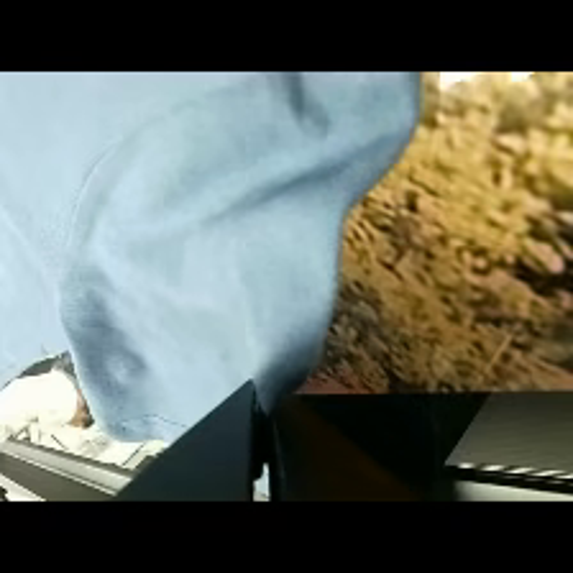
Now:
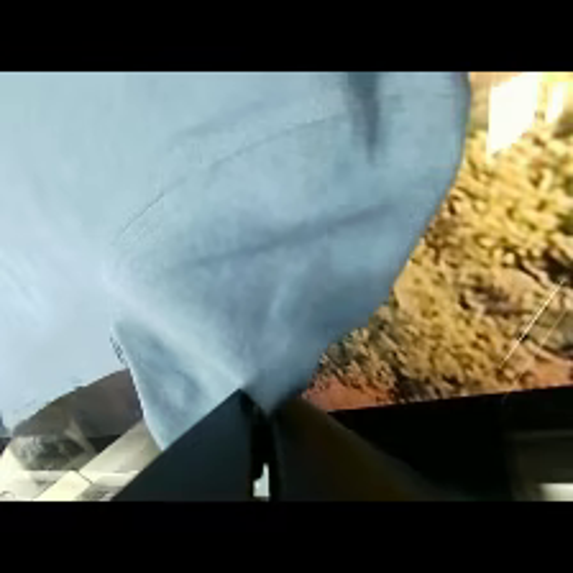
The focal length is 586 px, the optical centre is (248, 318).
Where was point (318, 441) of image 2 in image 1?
on the gripper
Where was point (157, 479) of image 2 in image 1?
on the gripper
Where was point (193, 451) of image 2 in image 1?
on the gripper
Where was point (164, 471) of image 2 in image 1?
on the gripper
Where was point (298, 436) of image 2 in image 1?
on the gripper
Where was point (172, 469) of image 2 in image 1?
on the gripper
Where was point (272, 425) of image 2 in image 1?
on the gripper
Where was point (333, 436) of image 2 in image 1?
on the gripper
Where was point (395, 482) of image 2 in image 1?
on the gripper
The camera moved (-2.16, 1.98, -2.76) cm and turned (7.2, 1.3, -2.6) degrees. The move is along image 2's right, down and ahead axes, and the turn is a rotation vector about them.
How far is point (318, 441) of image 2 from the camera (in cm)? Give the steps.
Same point in image 1: it moves with the camera, so can't triangulate
Depth ≈ 12.1 cm
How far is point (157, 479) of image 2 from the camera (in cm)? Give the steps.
Same point in image 1: it moves with the camera, so can't triangulate
Depth ≈ 10.4 cm
